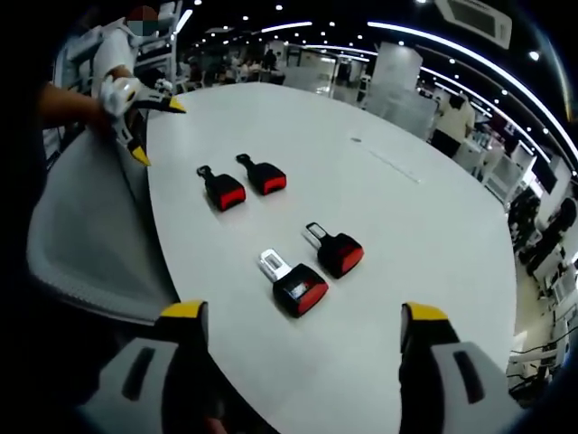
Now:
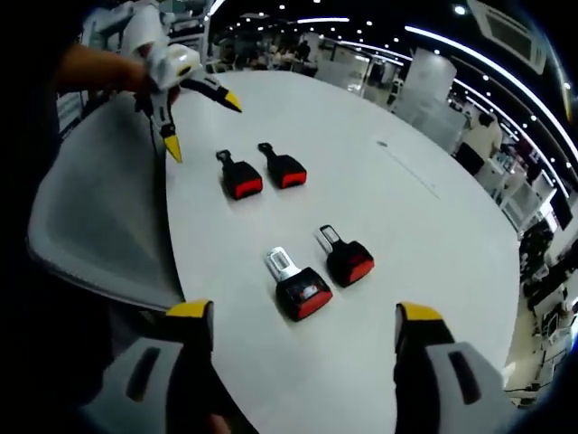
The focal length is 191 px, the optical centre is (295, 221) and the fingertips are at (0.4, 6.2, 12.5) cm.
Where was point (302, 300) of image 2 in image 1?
[299, 295]
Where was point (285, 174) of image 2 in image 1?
[266, 180]
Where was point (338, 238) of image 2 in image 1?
[324, 233]
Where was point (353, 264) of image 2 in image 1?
[343, 255]
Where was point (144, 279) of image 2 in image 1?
[143, 297]
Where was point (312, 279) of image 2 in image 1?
[307, 274]
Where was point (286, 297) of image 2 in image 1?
[284, 295]
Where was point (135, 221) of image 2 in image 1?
[127, 245]
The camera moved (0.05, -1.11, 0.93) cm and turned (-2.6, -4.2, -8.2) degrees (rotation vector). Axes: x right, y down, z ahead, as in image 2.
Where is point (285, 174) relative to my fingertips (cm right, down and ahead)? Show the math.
Same point in image 1: (266, 180)
Lens distortion: small
Without the rotation = (266, 180) rotated by (2.6, 4.2, 8.2) degrees = (287, 168)
Shift in y = 168 - 174 = -6 px, too small to triangulate
Estimated depth ~ 30.0 cm
Right of the camera = (x - centre x) * depth / focal length = (285 - 295) * 30.0 / 191 = -1.6 cm
Down from the camera = (y - centre y) * depth / focal length = (174 - 221) * 30.0 / 191 = -7.4 cm
Offset = (right, down, depth) - fingertips = (-1.6, -7.4, 30.0) - (0.4, 6.2, 12.5) = (-2.0, -13.6, 17.5) cm
Between the fingers? no
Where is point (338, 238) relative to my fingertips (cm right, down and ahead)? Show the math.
Same point in image 1: (324, 233)
Lens distortion: small
Without the rotation = (324, 233) rotated by (2.6, 4.2, 8.2) degrees = (337, 230)
Shift in y = 230 - 238 = -8 px, too small to triangulate
Estimated depth ~ 26.1 cm
Right of the camera = (x - centre x) * depth / focal length = (338 - 295) * 26.1 / 191 = 5.9 cm
Down from the camera = (y - centre y) * depth / focal length = (238 - 221) * 26.1 / 191 = 2.3 cm
Offset = (right, down, depth) - fingertips = (5.9, 2.3, 26.1) - (0.4, 6.2, 12.5) = (5.5, -3.9, 13.6) cm
Between the fingers? no
